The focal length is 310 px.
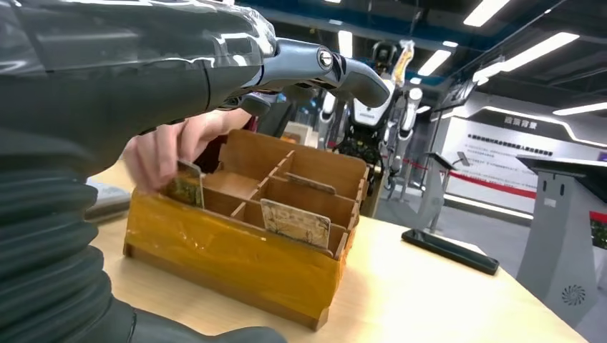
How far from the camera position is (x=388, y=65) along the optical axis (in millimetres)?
2152

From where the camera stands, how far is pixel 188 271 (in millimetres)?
291

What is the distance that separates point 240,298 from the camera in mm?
278

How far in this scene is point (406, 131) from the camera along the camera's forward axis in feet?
6.870
